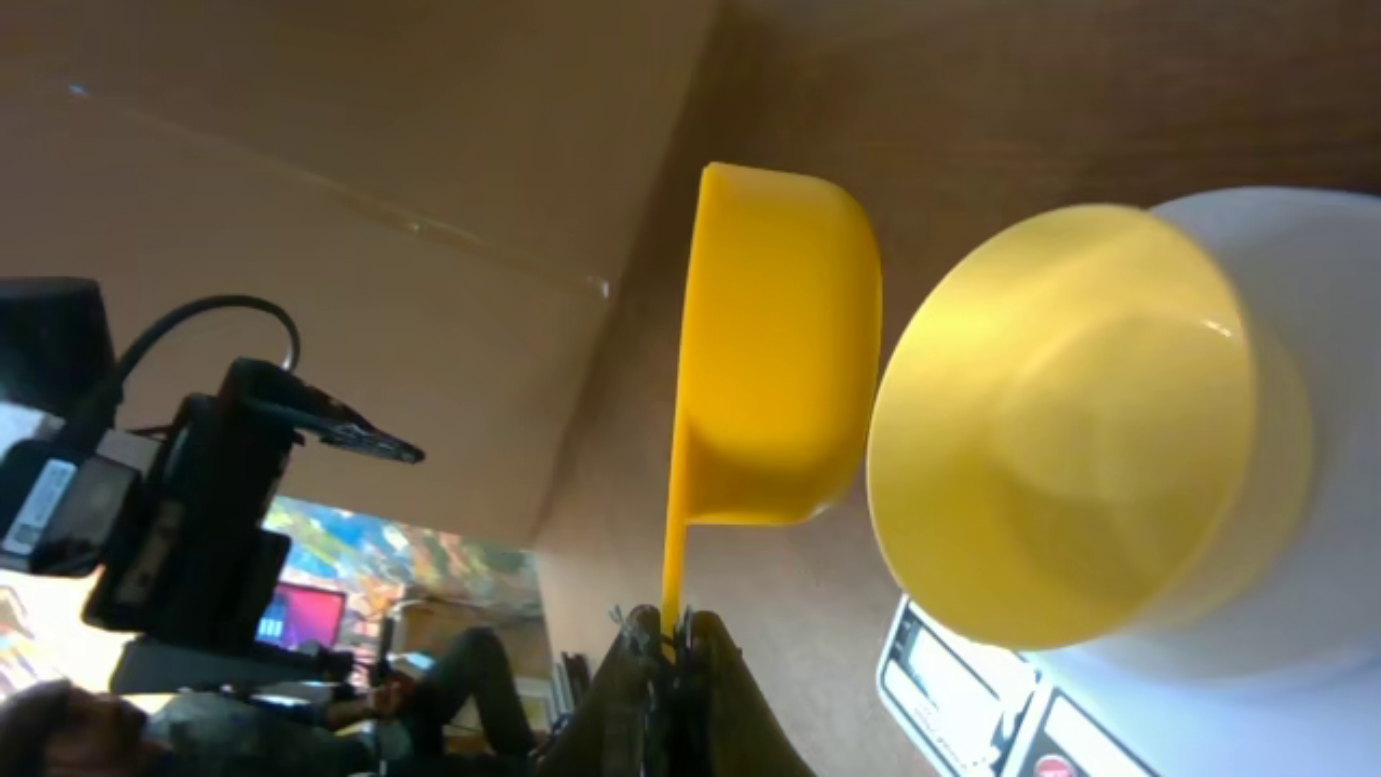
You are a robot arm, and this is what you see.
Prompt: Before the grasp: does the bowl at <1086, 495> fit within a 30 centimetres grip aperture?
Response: yes

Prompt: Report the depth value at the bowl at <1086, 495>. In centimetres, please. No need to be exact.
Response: about 21 centimetres

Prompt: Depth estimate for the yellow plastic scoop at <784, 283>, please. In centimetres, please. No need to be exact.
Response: about 11 centimetres

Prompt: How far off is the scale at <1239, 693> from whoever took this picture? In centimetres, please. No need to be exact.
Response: about 18 centimetres

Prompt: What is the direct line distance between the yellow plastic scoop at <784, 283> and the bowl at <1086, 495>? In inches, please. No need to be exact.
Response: about 6 inches

